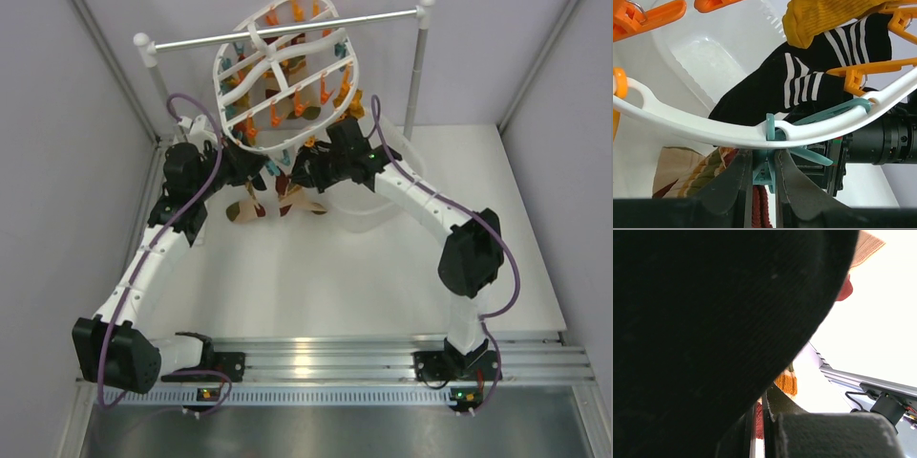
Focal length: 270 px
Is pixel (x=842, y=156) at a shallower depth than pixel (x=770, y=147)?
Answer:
no
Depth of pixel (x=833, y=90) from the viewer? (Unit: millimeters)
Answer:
It's 208 mm away.
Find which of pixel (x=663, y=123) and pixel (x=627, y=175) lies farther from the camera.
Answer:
Pixel (x=627, y=175).
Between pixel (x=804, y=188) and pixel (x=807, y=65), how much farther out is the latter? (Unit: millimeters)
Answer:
That's about 143 mm.
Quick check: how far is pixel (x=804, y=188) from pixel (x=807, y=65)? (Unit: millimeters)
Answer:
About 159 mm, straight-line.
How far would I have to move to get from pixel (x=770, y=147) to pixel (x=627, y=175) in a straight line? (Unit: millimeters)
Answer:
~335 mm
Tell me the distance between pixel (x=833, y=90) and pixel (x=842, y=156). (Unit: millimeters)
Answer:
Straight line: 59 mm.
